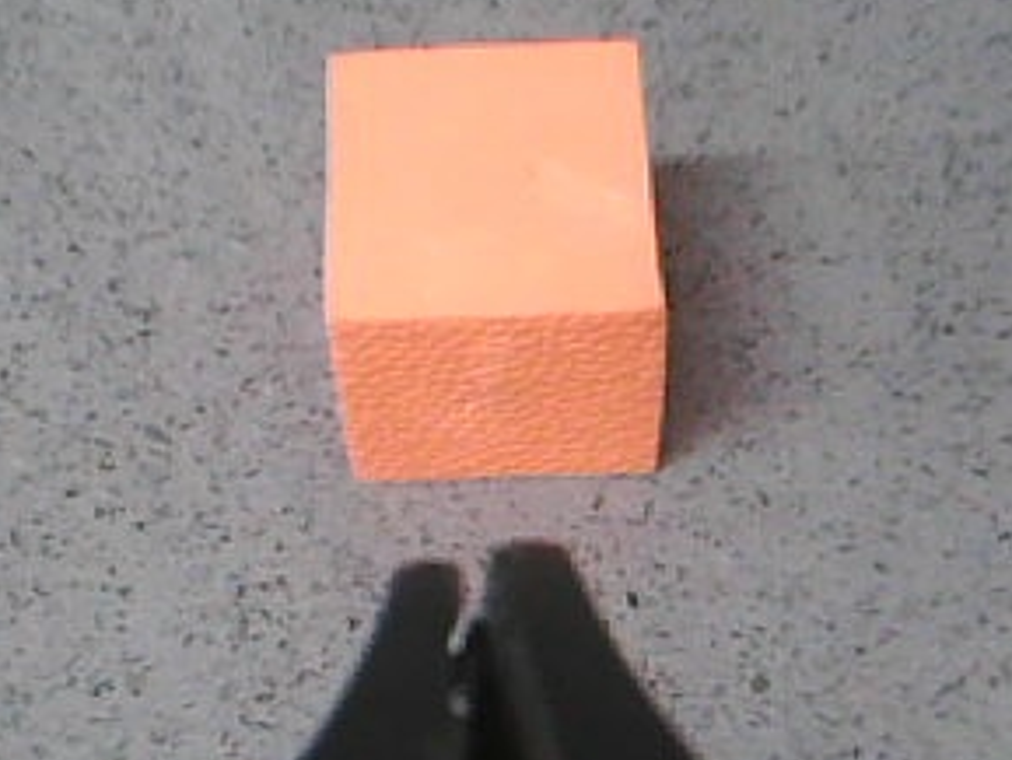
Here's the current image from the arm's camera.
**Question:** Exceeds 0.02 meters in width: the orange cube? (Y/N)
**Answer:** Y.

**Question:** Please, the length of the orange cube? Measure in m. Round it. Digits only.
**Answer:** 0.08

